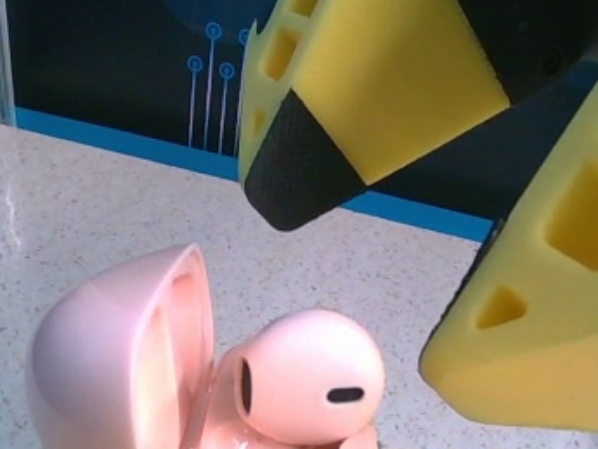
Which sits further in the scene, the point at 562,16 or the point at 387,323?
the point at 387,323

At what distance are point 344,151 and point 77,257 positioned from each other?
1.503 feet

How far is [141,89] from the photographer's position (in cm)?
76.4

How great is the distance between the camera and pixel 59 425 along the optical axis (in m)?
0.065

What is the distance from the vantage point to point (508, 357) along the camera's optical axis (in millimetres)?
73

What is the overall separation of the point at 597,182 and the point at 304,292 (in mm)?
482

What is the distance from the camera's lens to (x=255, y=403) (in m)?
0.069

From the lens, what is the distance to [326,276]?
0.574 meters

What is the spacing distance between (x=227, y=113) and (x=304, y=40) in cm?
63.5

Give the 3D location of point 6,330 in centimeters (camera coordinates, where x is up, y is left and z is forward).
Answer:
(-7.4, 20.6, 46.3)

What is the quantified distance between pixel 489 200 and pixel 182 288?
66.6 cm

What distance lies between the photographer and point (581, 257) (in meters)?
0.074

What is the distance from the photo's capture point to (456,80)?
0.463ft

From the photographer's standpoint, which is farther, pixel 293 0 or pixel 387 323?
pixel 387 323

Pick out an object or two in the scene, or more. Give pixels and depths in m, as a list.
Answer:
- domed lid [110, 371]: 0.064 m
- pale pink stemmed earbud [311, 382]: 0.069 m

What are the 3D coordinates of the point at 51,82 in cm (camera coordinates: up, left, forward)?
(16.8, 29.3, 79.2)

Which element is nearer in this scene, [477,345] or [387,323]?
[477,345]

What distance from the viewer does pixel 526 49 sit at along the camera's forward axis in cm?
14.7
